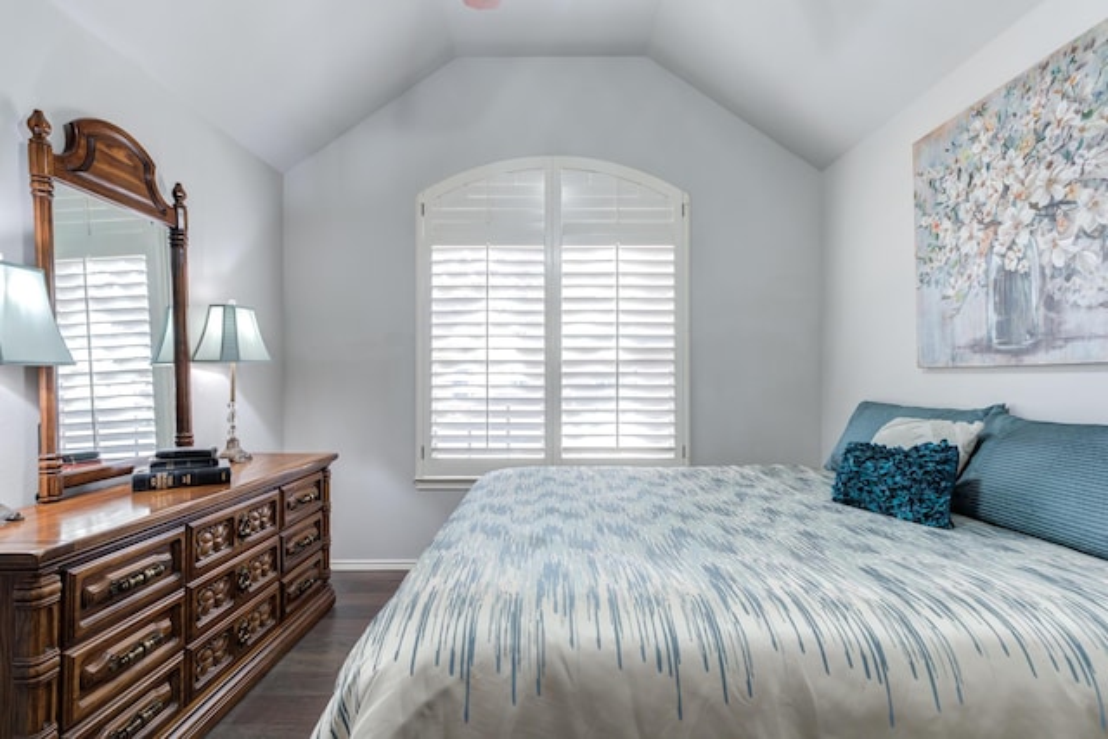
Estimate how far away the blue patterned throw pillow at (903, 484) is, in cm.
173.6
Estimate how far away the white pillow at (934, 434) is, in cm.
195.4
